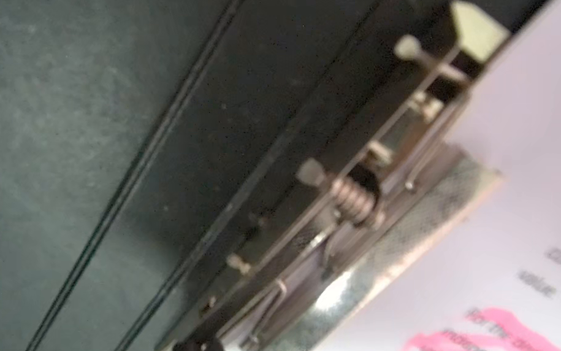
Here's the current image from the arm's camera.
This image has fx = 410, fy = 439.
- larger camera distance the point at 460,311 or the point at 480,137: point at 460,311
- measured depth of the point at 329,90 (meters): 0.07
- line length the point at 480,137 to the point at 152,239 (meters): 0.06
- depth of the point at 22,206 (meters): 0.07
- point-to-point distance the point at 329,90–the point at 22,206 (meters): 0.06
